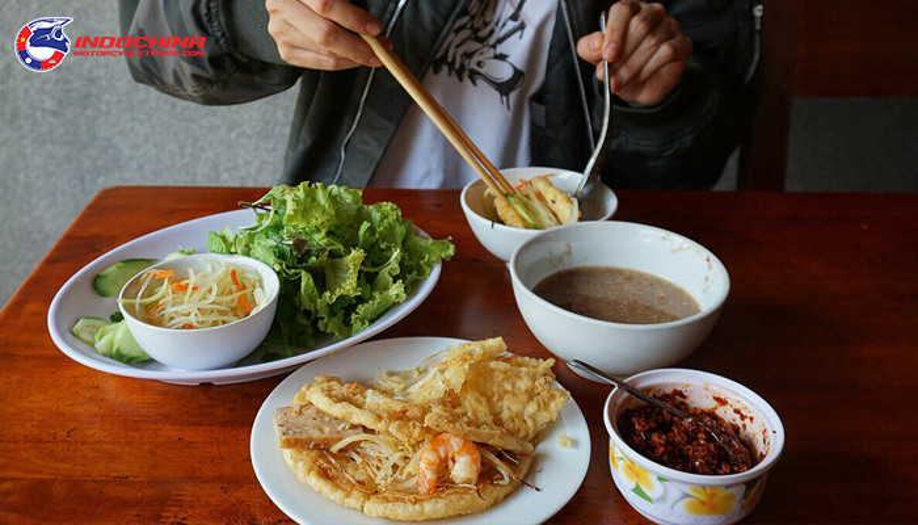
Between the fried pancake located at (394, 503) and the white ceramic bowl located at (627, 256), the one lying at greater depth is the white ceramic bowl.
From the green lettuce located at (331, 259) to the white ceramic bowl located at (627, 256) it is 22.5 centimeters.
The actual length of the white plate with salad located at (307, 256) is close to 30.9 centimeters.
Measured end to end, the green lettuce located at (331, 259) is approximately 18.6 centimeters.
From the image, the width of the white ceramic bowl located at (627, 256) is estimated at 14.9 centimeters.
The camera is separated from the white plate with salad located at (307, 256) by 73.7 centimeters.
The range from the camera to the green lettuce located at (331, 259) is 74.4 centimeters.
